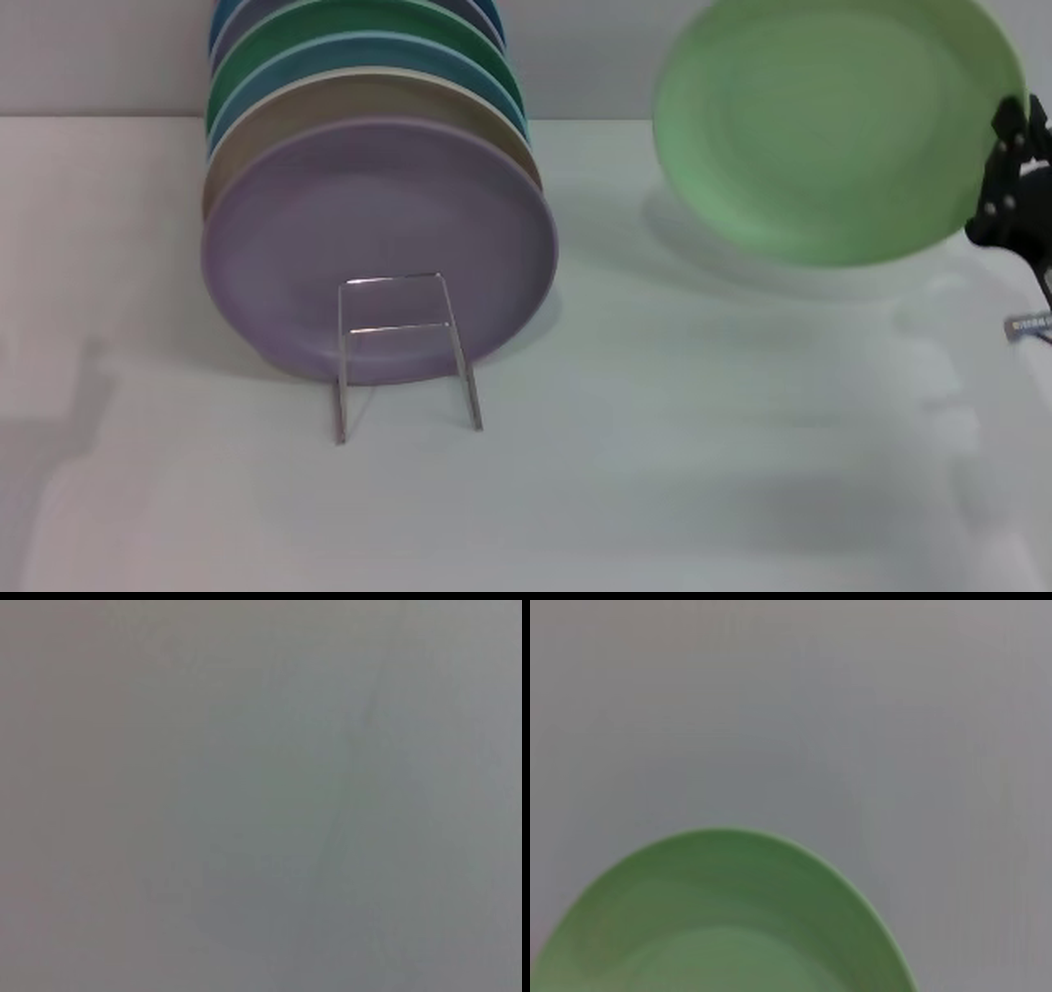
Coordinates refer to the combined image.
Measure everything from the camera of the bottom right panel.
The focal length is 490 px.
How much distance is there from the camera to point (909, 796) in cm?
38.7

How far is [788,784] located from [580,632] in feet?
0.719

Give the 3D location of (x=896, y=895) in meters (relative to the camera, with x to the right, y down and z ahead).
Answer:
(0.077, 0.076, 0.380)

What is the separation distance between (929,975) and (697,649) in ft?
1.041

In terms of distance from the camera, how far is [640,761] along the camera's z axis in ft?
1.339

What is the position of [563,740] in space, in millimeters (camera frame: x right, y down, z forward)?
(-194, -47, 414)

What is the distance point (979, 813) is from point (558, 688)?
0.357 metres

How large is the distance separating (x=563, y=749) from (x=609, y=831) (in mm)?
79

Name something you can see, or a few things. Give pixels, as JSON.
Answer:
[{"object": "plate", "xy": [725, 928]}]

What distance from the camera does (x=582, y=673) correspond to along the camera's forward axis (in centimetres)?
41.8

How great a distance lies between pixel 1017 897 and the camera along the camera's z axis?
0.371 metres

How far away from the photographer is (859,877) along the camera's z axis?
1.263 feet

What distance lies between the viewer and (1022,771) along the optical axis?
380 millimetres

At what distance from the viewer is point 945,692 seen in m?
0.391

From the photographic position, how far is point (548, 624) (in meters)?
0.424
